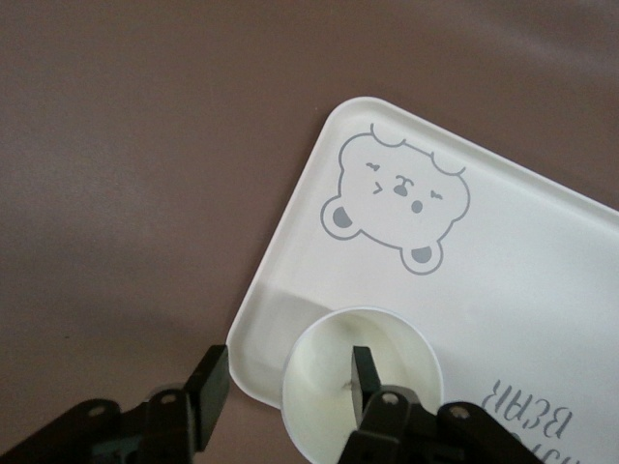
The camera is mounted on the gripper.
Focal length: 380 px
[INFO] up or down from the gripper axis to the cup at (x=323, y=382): Down.
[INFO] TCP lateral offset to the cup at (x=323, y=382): Right: 0.017 m.
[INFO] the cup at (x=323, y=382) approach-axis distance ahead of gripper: 0.070 m.
